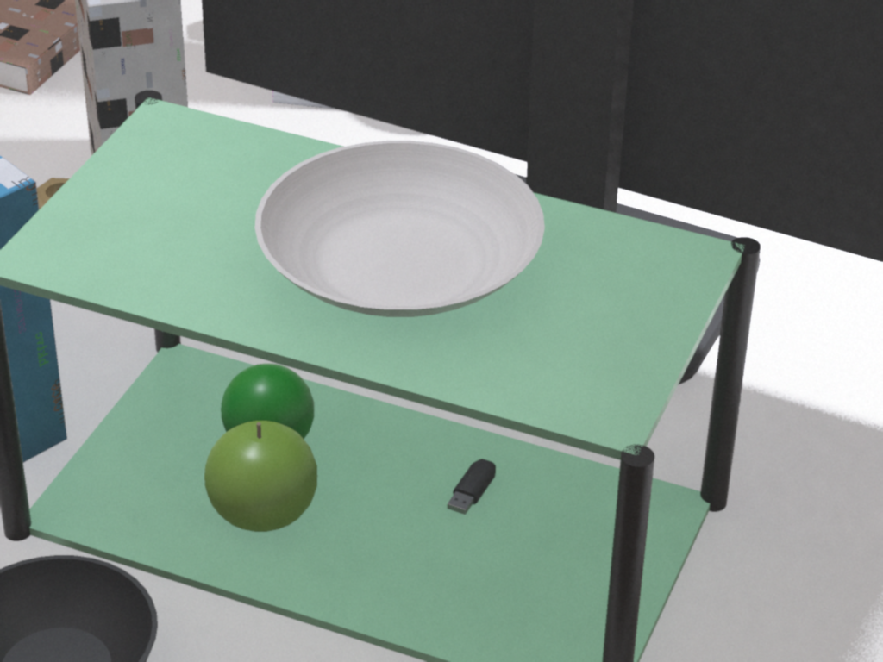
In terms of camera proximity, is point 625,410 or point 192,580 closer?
point 625,410

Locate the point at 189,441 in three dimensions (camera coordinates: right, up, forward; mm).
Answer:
(-155, -68, 1341)

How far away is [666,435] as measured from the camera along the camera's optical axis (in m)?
1.362

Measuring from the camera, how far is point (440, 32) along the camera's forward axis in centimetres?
141.3

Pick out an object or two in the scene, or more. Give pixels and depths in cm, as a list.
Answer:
- bowl [399,227]: 119.6 cm
- ball [268,398]: 129.5 cm

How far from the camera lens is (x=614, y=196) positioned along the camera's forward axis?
55.74 inches

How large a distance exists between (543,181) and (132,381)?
0.295 meters

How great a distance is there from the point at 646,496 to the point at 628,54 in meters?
0.383

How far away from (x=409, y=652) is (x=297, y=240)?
0.238m

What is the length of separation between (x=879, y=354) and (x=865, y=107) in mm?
197

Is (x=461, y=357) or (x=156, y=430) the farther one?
(x=156, y=430)

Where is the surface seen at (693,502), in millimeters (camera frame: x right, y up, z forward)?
(151, -103, 1305)

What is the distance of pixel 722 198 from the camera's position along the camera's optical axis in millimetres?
1389

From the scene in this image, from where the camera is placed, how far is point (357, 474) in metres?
1.320

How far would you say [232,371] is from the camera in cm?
139.4

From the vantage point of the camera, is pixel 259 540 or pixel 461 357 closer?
pixel 461 357

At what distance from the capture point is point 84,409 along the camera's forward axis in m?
1.373

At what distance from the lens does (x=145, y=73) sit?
4.803 ft
